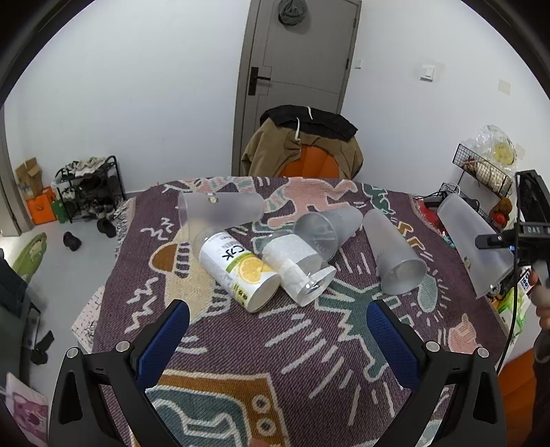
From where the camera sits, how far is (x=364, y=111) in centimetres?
128.8

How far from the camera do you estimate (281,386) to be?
20.3 cm

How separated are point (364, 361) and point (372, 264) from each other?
0.198 m

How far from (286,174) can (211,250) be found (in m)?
0.943

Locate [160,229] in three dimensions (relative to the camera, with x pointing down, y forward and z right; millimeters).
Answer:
(-18, 367, -227)

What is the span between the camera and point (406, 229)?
1.628ft

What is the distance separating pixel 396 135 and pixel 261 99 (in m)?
1.024

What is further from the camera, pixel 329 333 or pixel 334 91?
pixel 334 91

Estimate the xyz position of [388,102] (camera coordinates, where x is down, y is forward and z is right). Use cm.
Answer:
(-89.2, 103.1, 73.1)

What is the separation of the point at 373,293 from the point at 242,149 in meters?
1.615

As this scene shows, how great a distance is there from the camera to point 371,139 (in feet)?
4.200

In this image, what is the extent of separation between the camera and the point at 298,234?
365 mm

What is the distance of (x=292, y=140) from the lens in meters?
0.997

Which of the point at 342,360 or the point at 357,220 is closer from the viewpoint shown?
the point at 342,360

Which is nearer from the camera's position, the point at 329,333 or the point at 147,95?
the point at 329,333

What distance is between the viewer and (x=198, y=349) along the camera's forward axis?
223mm

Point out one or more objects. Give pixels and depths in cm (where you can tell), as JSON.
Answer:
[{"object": "brown jacket", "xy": [275, 146], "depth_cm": 98.8}, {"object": "patterned cloth", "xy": [309, 351], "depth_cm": 24.3}, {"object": "clear white-labelled cup", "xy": [296, 268]}, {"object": "lemon-print can", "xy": [241, 272], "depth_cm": 25.4}]

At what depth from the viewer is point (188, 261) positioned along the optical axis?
0.325m
